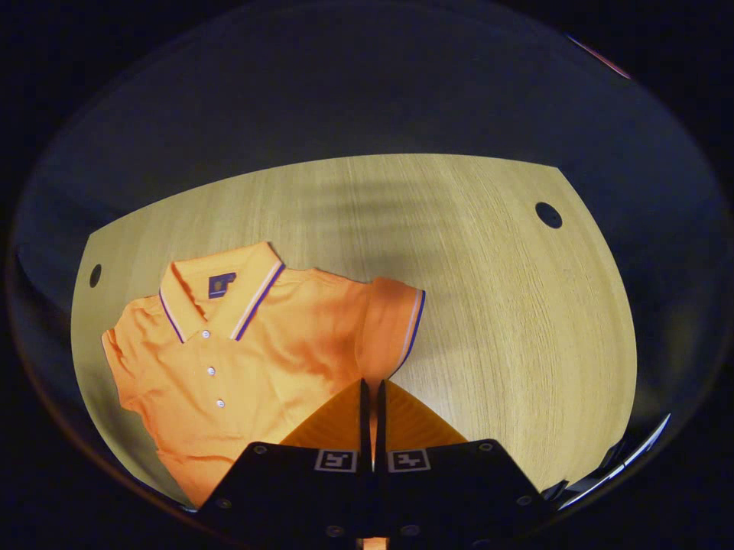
The range from the camera to the point at (462,381) is 0.210 meters.
In the real scene, the point at (462,381) and the point at (297,200) are separated by 0.314 meters, point to point.
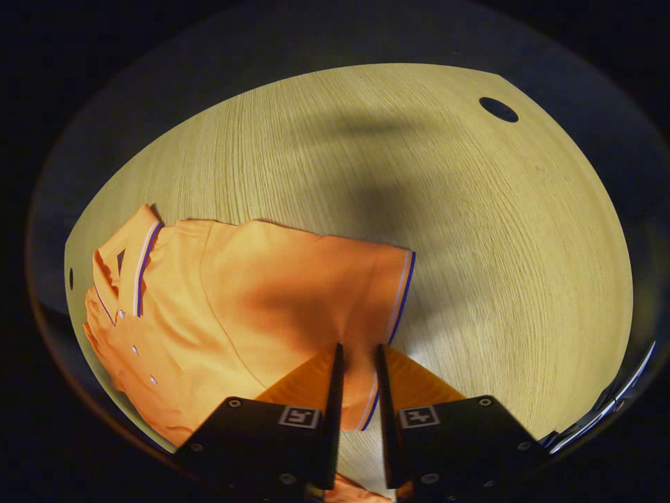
The range from the camera to the point at (322,172) is 0.153 meters.
In the real scene, the point at (523,180) and the point at (322,172) are separated by 0.168 meters, point to point.
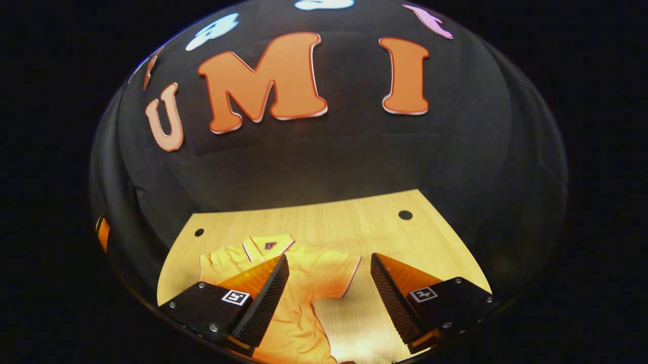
The range from the camera to the point at (398,118) is 0.406 meters.
In the real scene, the point at (314,129) and the point at (340,136) are separated by 0.077 meters, point to point.
